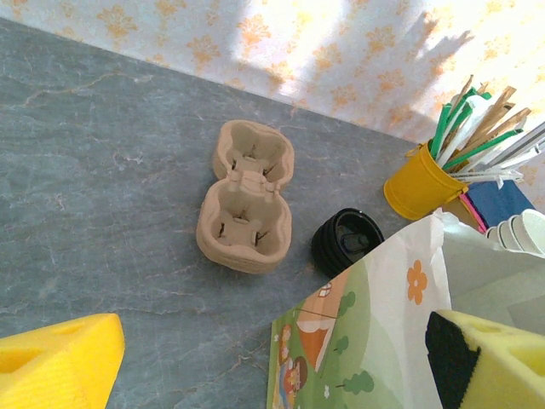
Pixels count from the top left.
spatial distance the moulded pulp cup carrier near [246, 199] to pixel [235, 313] (cm)	14
the moulded pulp cup carrier near [246, 199] depth (from camera) (cm)	41
Euclidean distance pixel [171, 367] to pixel [186, 309] (cm)	6
nearer item, pixel [140, 184] vs pixel [186, 309]	pixel [186, 309]
pixel [117, 15] vs pixel [91, 312] nearer	pixel [91, 312]
depth of pixel [171, 367] (cm)	34
